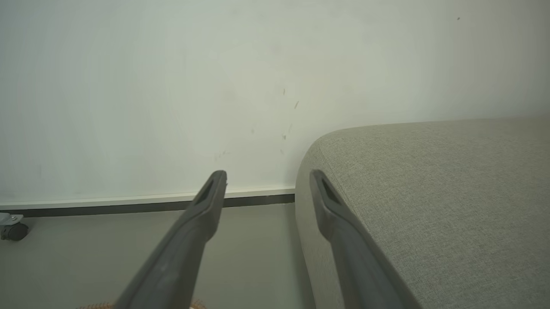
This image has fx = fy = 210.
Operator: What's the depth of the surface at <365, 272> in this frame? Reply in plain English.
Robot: It's roughly 6.1 centimeters from the lens.
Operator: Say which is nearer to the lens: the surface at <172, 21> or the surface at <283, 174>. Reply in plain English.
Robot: Pretty sure it's the surface at <172, 21>.
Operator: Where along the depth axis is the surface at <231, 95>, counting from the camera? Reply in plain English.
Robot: Around 51.2 centimeters.
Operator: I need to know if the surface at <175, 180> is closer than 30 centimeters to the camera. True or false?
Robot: false
